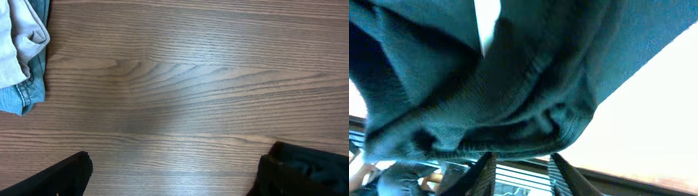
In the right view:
Question: What lateral offset separates the small white label at pixel <487, 22> from the gripper's fingertips? Spell it out.
Answer: Left: nineteen millimetres

Question: Forward distance along the gripper's axis, fingertips to the small white label at pixel <487, 22>? Spell it out.
Answer: Thirty-seven millimetres

Question: Homework: in the wrist camera image, how far above or below the gripper axis is the small white label at pixel <487, 22>? Spell it out.
Answer: Up: sixty-eight millimetres

